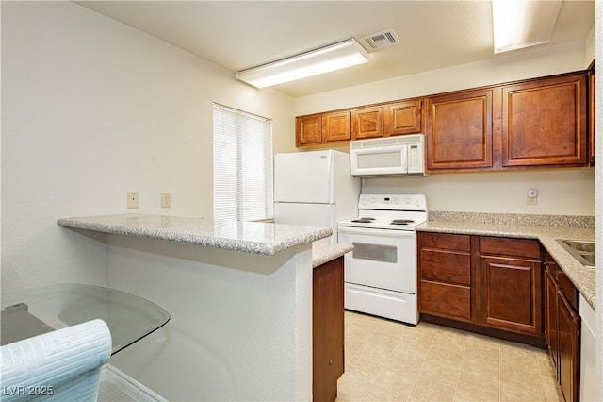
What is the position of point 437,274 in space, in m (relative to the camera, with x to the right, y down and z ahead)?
(1.25, 0.67, 2.80)

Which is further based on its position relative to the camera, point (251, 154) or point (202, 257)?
point (251, 154)

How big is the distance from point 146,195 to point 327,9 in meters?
1.88

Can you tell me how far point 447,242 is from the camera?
274 cm

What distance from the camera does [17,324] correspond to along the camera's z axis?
1.11 metres

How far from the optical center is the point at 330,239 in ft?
10.3

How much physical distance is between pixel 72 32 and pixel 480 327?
381 centimetres

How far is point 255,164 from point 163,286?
204 centimetres

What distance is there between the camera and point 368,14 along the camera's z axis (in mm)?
2145

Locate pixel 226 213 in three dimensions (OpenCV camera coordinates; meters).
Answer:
(-0.77, 0.13, 3.15)

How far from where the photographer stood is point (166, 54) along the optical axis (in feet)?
8.20

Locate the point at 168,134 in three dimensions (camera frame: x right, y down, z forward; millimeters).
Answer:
(-1094, -545, 2518)

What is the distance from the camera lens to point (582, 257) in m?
1.67

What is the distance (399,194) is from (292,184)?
1222 mm

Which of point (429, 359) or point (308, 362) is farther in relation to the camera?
point (429, 359)

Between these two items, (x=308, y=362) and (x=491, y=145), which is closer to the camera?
(x=308, y=362)

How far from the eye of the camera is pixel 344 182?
3.41 m

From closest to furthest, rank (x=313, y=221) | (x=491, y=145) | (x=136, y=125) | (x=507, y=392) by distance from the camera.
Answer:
(x=507, y=392) < (x=136, y=125) < (x=491, y=145) < (x=313, y=221)

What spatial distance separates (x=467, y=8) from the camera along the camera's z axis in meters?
2.08

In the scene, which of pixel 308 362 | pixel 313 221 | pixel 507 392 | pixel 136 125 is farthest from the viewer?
pixel 313 221

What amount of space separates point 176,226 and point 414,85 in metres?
2.90

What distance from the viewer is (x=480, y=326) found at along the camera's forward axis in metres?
2.67

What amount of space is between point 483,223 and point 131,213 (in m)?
3.14
